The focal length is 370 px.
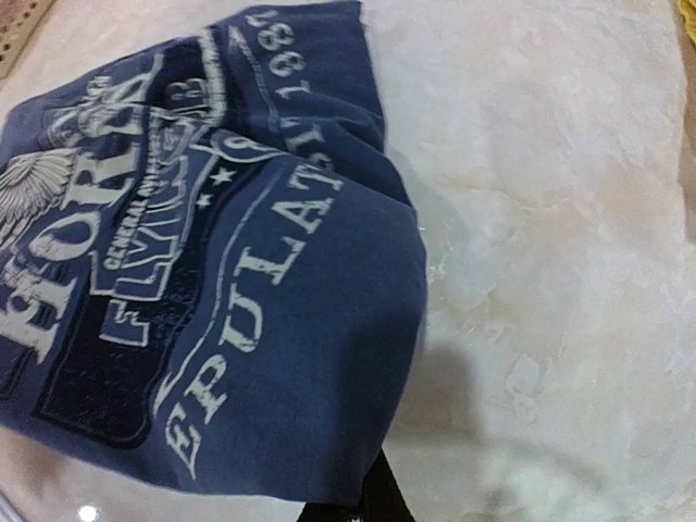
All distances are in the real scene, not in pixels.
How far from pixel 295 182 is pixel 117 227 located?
0.077m

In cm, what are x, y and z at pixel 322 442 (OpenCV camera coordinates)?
(-0.5, 3.6, 6.7)

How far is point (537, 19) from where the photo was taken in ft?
0.560

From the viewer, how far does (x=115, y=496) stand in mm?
162

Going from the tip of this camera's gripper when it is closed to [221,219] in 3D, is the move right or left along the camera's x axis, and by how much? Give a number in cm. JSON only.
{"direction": "left", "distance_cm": 4.1}

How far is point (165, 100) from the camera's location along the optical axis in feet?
0.545

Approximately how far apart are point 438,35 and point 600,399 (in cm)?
20.5

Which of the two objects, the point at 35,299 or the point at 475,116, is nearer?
the point at 35,299

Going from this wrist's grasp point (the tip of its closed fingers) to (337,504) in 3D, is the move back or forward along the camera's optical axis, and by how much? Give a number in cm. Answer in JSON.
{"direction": "back", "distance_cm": 2.9}

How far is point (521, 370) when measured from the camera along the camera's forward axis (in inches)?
5.69

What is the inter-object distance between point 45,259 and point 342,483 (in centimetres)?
14.0

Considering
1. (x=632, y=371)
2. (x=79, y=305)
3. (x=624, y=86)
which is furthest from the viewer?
(x=624, y=86)

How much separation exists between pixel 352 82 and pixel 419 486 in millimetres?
189

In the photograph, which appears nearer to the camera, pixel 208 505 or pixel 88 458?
pixel 88 458

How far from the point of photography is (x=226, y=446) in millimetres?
72

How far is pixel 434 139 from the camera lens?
167mm

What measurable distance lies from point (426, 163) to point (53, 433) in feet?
0.613

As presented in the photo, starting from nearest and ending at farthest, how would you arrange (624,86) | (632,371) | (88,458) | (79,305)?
(88,458) → (79,305) → (632,371) → (624,86)

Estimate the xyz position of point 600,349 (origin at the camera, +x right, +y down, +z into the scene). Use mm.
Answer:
(115, 41, 140)

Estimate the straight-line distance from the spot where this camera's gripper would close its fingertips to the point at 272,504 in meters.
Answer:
0.095

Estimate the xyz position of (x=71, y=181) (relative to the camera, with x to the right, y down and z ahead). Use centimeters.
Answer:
(-12.7, -3.6, 13.3)

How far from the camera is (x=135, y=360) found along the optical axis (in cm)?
10.1

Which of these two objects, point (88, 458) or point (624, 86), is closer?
point (88, 458)

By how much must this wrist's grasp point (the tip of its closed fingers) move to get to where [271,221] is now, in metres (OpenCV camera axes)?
(-0.022, -0.063, 0.006)

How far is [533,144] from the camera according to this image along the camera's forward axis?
0.524 feet

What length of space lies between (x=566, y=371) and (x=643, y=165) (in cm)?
11.5

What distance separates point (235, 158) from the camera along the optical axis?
0.404 feet
